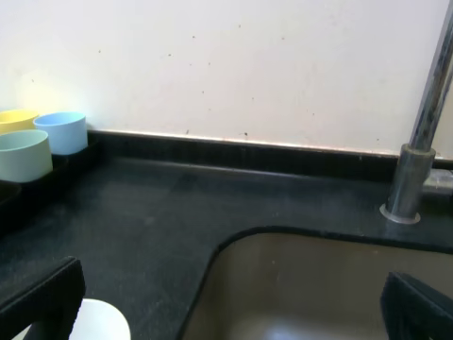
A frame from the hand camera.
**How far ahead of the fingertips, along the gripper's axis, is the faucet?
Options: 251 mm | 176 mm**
251 mm

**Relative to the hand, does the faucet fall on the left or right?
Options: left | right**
right

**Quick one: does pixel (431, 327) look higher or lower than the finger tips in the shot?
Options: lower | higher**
lower

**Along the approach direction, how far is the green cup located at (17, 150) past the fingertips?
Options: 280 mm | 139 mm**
280 mm

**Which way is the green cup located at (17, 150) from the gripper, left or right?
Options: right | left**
left

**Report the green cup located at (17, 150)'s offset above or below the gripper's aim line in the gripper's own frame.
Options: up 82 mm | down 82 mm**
down 82 mm

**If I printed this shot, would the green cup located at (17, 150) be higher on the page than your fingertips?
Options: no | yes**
yes

